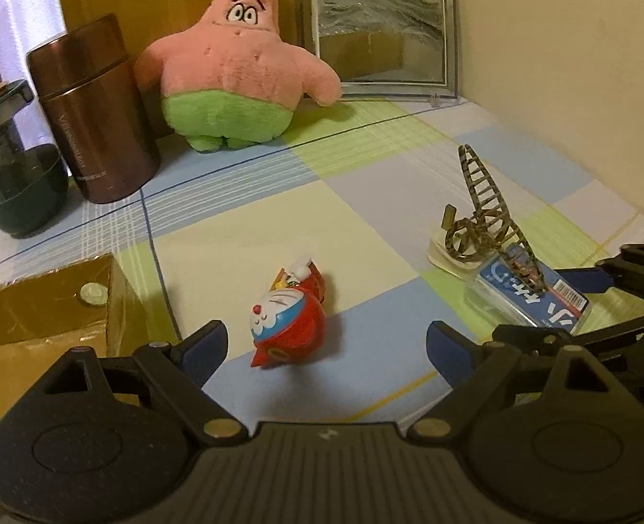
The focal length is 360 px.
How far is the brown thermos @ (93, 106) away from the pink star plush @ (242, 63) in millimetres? 157mm
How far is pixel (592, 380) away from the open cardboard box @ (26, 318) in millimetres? 330mm
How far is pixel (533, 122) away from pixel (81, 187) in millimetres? 567mm
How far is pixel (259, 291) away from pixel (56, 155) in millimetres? 299mm
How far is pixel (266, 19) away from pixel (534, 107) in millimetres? 353mm
